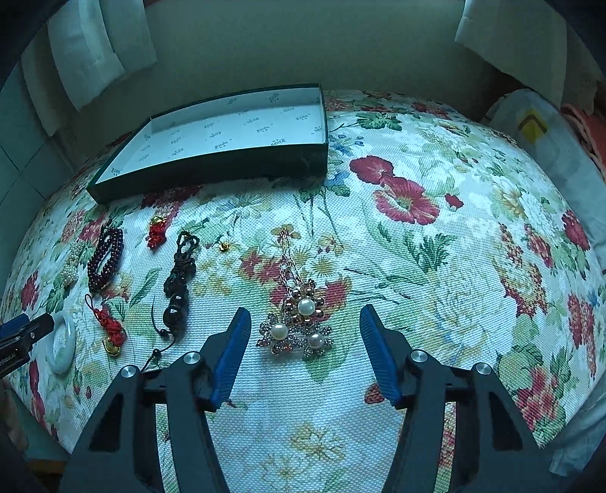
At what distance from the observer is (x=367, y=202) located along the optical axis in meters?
0.191

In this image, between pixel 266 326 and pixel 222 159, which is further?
pixel 222 159

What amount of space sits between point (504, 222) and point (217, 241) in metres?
0.277

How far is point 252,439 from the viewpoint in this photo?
9.9 cm

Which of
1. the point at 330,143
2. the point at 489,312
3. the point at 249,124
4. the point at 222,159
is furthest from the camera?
the point at 249,124

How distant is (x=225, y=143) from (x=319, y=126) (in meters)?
0.125

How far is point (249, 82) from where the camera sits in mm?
447

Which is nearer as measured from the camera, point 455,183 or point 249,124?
point 455,183

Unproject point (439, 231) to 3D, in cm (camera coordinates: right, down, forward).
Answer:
(11.1, -1.8, 17.1)

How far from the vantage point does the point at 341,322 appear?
0.451 ft

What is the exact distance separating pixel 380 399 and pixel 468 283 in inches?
4.19

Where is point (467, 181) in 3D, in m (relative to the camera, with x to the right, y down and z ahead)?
(0.183, -0.081, 0.206)

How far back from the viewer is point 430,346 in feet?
0.404

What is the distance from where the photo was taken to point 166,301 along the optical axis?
5.94 inches

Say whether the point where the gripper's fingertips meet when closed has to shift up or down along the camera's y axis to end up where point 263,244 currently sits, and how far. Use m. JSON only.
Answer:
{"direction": "up", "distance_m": 0.044}

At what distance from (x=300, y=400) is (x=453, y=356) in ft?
0.327

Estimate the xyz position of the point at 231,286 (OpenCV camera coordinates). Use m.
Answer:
(-0.051, 0.023, 0.156)

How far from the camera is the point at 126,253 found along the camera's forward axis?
17.9cm

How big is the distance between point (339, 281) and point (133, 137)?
41.9cm

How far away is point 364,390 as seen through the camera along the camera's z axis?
4.46 inches

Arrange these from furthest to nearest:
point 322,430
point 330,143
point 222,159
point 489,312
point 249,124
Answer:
point 249,124 > point 330,143 > point 222,159 > point 489,312 > point 322,430

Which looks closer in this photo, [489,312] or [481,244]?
[489,312]

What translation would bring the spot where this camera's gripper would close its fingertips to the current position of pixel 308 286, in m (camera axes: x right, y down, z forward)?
(0.001, -0.016, 0.016)

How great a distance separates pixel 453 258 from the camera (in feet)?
0.511

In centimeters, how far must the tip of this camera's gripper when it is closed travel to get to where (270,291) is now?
3.5

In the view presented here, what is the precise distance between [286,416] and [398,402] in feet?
0.248

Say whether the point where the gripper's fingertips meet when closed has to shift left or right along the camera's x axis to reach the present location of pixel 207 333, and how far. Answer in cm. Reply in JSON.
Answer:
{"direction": "left", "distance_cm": 6.6}
